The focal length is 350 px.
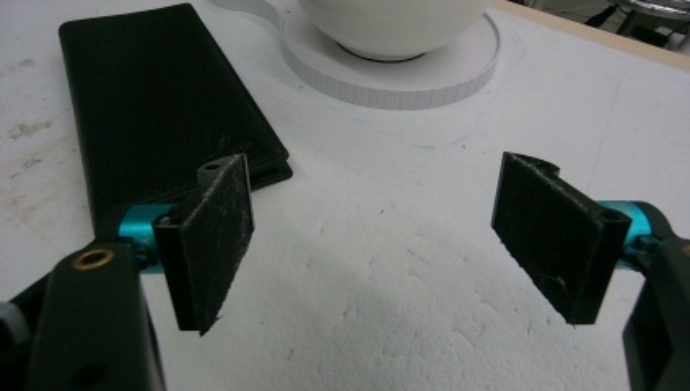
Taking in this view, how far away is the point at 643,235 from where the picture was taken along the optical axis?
8.0 centimetres

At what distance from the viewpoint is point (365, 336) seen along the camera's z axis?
0.475 feet

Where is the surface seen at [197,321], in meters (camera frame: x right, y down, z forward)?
(-0.033, 0.028, 0.080)

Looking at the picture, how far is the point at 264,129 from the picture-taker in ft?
0.612

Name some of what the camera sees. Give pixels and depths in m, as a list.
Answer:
- wallet [155, 105]: 0.197 m

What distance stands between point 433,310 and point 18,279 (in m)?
0.179

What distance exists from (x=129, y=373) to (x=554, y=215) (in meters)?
0.092

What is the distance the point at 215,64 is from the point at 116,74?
5.9 centimetres

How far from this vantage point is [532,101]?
242mm

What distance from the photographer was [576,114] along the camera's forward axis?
23.6 centimetres

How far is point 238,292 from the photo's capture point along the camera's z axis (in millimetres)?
152

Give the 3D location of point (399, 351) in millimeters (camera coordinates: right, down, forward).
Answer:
(22, 62, 142)

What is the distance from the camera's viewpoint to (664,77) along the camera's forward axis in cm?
26.8

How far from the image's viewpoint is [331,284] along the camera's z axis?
158 millimetres

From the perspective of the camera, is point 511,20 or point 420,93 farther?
point 511,20

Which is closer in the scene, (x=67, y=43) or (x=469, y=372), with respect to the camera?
(x=469, y=372)

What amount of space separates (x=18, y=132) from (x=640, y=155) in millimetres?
373

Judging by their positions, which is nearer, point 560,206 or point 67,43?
point 560,206
